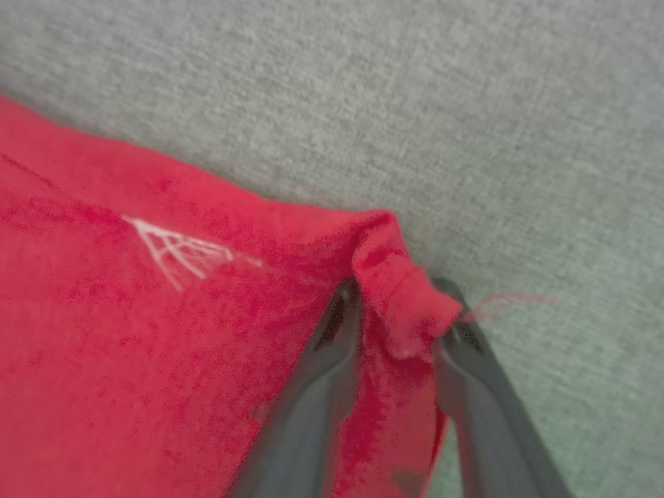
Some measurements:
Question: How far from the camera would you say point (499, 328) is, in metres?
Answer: Approximately 0.093m.

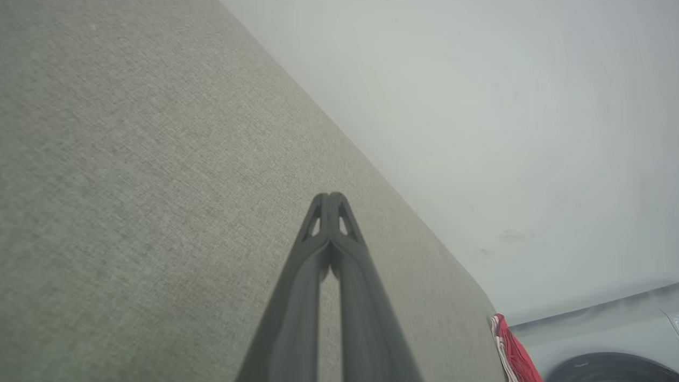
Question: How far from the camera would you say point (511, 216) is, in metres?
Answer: Approximately 0.771m.

